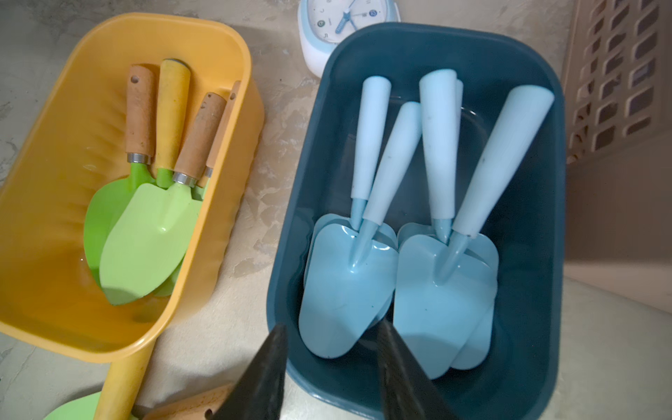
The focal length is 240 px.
### Going by the picture, should the wooden handle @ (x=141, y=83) be shifted left or right to make it less off-centre?
right

### If a right-to-left scan line sweeps across the photo, does it pass the gripper before or after the wooden handle?
before

